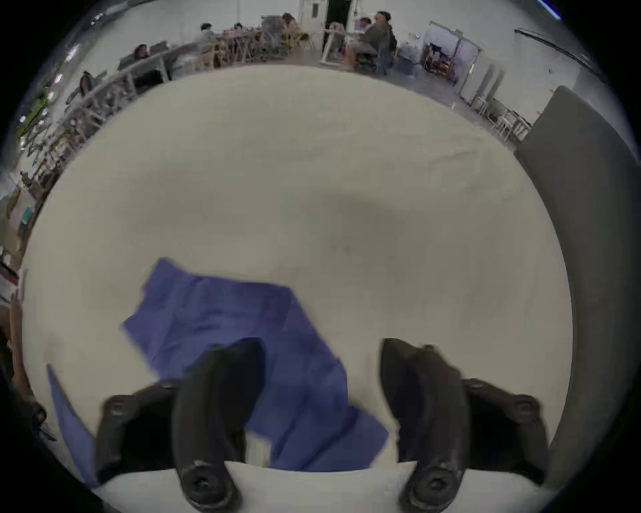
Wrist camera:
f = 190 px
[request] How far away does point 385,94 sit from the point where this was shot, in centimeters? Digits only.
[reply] 38.3
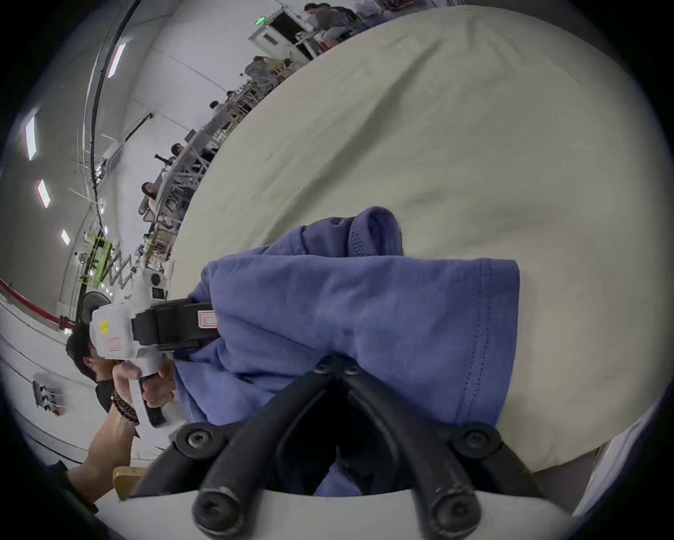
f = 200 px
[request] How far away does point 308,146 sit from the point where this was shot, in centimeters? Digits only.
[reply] 22.5
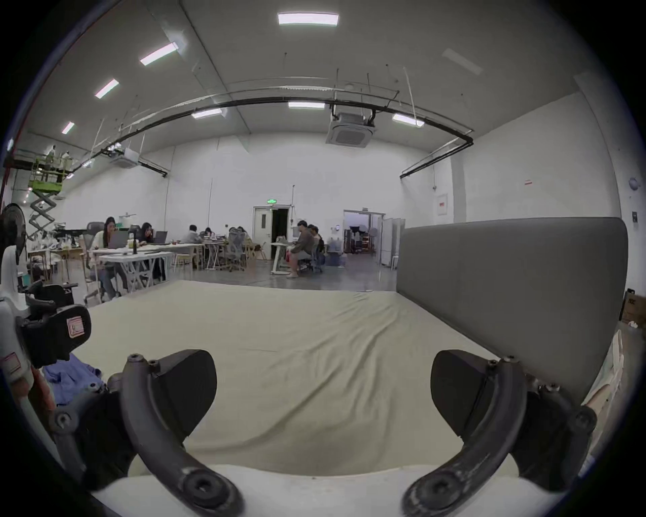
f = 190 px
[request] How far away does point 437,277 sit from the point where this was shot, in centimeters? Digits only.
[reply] 91.7
